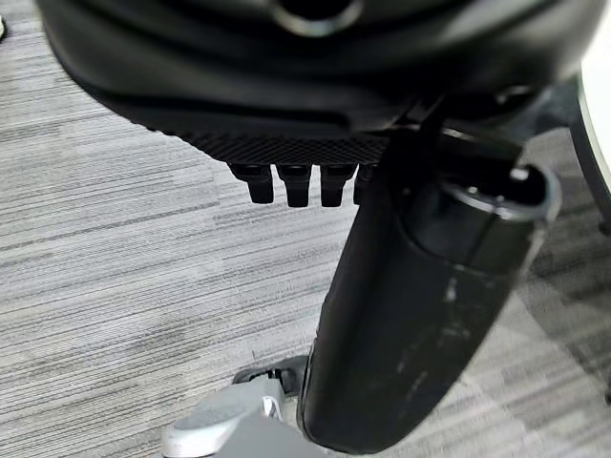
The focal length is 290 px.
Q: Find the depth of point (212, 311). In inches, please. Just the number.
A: 23.5
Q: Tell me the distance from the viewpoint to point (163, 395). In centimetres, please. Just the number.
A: 54.7
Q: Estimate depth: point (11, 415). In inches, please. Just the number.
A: 19.7
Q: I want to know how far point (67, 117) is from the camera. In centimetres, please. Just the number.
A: 68.2
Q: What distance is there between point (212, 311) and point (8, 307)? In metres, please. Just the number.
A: 0.386
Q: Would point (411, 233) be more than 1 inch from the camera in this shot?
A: Yes
